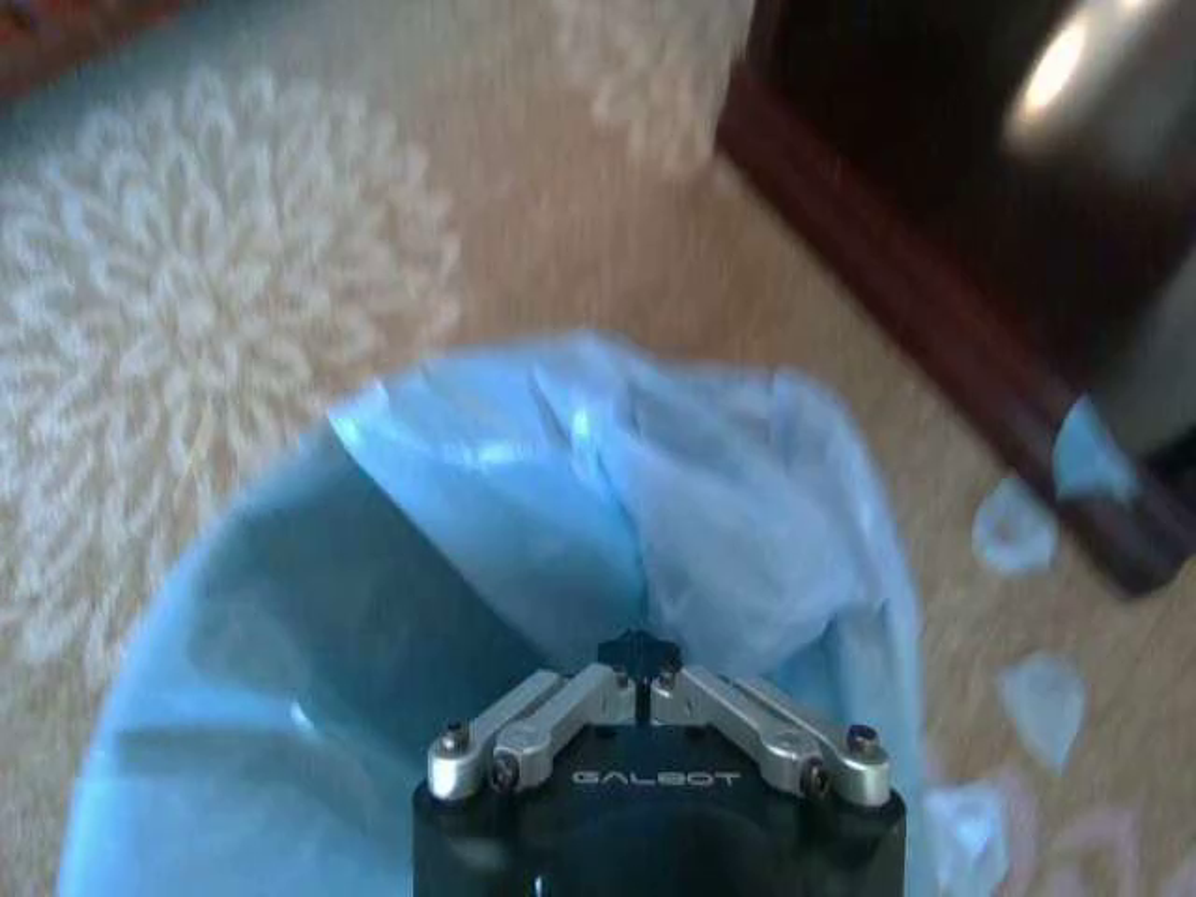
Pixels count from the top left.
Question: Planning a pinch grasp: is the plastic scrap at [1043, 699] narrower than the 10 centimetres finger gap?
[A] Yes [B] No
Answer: A

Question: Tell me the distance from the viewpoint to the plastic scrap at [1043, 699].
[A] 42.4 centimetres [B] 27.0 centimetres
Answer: A

